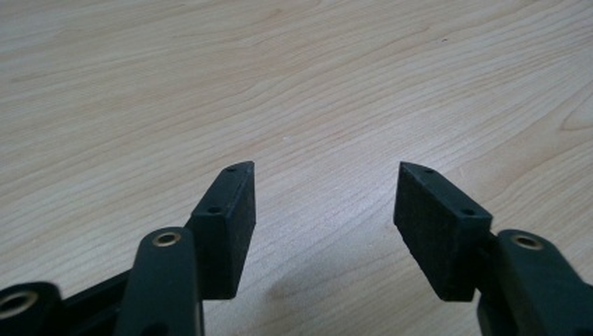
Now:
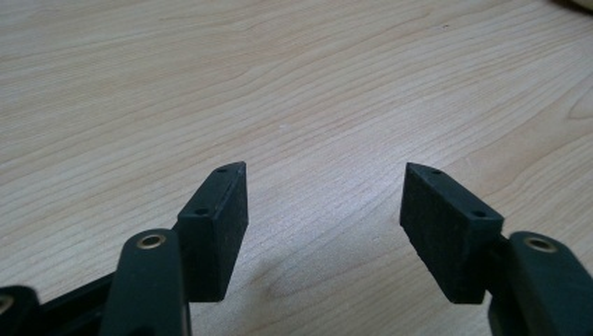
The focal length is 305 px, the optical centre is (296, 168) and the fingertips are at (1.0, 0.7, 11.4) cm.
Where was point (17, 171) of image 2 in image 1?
[44, 180]
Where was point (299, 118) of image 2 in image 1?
[302, 130]
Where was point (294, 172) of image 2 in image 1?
[295, 182]
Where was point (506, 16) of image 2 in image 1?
[505, 29]
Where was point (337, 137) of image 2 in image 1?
[337, 149]
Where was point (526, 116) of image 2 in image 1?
[519, 128]
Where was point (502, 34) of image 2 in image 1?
[499, 47]
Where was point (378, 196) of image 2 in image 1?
[374, 205]
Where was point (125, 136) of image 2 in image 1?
[140, 148]
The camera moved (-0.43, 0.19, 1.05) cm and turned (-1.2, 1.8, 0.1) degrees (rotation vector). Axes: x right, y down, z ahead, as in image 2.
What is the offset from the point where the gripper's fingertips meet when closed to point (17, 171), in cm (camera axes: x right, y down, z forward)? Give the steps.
Match in image 1: (44, 180)
Lens distortion: small, but the shift is too small to rely on once the turn is undone
Depth ≈ 14.8 cm
Right of the camera ≈ -13.7 cm
Down from the camera ≈ 0.2 cm
From the fingertips = (right, down, depth) − fingertips = (-13.7, 0.2, 14.8) − (1.0, 0.7, 11.4) = (-14.7, -0.5, 3.4) cm
Between the fingers? no
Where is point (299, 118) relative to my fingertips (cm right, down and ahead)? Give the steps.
Match in image 1: (302, 130)
Lens distortion: small
Corrected for the turn = (302, 130) rotated by (1.2, -1.8, -0.1) degrees = (292, 123)
Shift in x = 292 − 299 = -7 px, too small to triangulate
Depth ≈ 17.1 cm
Right of the camera = (x − centre x) × depth / focal length = (299 − 296) × 17.1 / 305 = 0.2 cm
Down from the camera = (y − centre y) × depth / focal length = (118 − 168) × 17.1 / 305 = -2.8 cm
From the fingertips = (right, down, depth) − fingertips = (0.2, -2.8, 17.1) − (1.0, 0.7, 11.4) = (-0.8, -3.5, 5.7) cm
Between the fingers? no
